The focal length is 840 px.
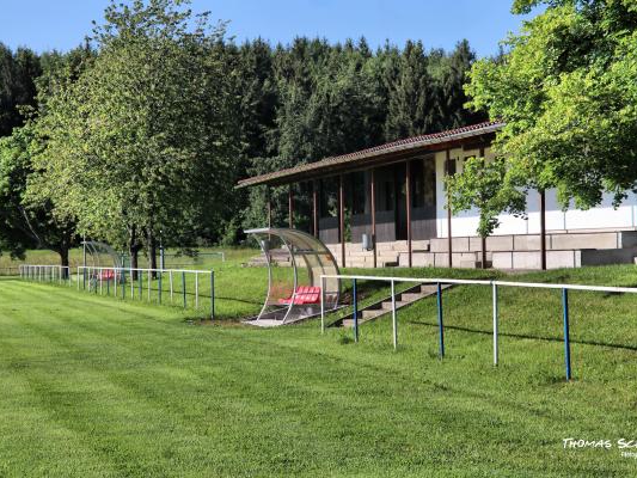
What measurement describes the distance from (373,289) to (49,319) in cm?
872

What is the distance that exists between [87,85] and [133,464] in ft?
111

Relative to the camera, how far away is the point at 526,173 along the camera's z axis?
14280 mm

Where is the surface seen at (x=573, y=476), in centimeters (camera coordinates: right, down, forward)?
(194, 180, 635)

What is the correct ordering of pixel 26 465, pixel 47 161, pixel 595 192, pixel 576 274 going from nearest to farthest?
pixel 26 465 < pixel 595 192 < pixel 576 274 < pixel 47 161

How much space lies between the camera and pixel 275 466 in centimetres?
685

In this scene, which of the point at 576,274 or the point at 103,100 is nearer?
the point at 576,274

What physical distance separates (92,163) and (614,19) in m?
23.9

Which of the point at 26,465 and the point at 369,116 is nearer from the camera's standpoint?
the point at 26,465

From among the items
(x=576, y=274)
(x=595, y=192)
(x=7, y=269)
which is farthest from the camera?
(x=7, y=269)

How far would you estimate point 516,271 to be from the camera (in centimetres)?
2092

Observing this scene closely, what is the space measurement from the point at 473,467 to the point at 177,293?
24.2 metres

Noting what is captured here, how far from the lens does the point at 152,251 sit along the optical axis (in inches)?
1488

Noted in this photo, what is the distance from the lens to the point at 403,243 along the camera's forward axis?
30157 millimetres

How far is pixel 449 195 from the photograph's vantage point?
16.7m

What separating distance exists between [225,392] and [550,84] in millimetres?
7780

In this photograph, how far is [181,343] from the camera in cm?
1611

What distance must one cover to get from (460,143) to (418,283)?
5.30 metres

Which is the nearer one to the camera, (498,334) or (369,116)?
(498,334)

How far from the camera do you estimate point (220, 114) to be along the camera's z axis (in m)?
35.7

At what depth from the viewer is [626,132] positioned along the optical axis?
12.6m

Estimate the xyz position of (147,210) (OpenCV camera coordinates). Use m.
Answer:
(-7.00, -1.15, 34.49)

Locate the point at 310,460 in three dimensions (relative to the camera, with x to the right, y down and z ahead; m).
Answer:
(-0.07, 1.85, 7.02)
